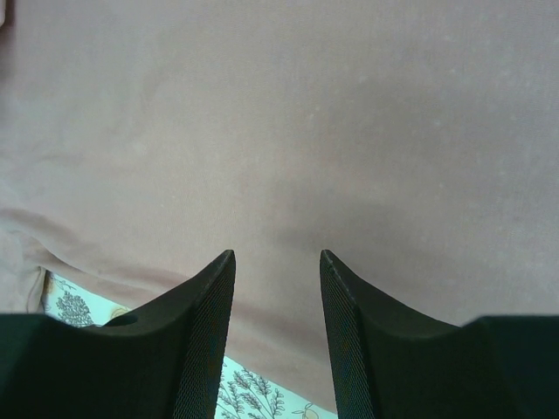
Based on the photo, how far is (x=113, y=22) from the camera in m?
0.211

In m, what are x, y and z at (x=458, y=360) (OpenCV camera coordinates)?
(0.021, 0.017, 0.039)

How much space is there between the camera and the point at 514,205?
0.148m

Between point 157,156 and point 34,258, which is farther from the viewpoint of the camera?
point 34,258

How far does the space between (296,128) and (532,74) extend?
0.103 metres

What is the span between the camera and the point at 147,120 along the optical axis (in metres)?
0.218

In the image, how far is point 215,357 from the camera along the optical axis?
0.103 meters

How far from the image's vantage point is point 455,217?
0.159 metres

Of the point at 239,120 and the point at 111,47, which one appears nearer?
the point at 239,120

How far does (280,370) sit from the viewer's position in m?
0.225

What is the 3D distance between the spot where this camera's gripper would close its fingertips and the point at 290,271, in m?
0.056

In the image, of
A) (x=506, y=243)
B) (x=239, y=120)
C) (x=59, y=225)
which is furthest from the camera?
(x=59, y=225)

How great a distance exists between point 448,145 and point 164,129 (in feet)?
0.531

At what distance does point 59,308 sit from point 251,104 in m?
0.273

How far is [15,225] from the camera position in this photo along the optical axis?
1.021 ft

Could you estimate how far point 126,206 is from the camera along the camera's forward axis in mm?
246

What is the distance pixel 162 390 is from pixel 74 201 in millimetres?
253

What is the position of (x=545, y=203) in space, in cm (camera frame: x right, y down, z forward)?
(11.2, -0.4, 14.3)

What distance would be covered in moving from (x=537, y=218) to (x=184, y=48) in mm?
198

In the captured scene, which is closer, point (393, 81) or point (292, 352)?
point (393, 81)

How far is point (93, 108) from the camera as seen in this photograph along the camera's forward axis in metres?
0.235

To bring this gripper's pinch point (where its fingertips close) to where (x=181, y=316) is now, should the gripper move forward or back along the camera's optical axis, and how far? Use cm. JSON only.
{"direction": "back", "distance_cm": 7.2}

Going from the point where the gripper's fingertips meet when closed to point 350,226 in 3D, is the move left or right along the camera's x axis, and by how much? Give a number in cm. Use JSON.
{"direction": "right", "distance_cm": 3.9}

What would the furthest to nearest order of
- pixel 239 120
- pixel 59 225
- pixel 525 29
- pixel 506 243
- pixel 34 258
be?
pixel 34 258
pixel 59 225
pixel 239 120
pixel 506 243
pixel 525 29

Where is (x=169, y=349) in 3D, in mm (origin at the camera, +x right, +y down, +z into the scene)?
(-20, 25, 63)

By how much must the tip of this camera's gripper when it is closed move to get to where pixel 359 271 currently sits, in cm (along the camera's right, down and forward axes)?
(4.4, 1.2, 3.6)

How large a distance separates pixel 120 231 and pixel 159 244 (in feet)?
0.122
